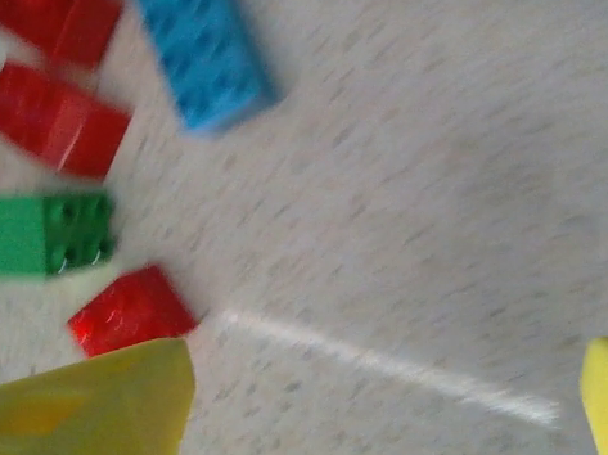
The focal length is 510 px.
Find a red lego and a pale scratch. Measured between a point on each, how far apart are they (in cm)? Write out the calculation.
Red lego: pixel (134, 307), depth ≈ 18.6 cm
Pale scratch: pixel (390, 366), depth ≈ 18.2 cm
Gap across the image ≈ 9.7 cm
Depth gap = 18.6 − 18.2 = 0.4 cm
Total distance = √(gap across the image² + depth gap²) = √(9.7² + 0.4²) = 9.7 cm
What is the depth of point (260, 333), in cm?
19.4
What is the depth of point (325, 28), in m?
0.183
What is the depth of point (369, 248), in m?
0.182
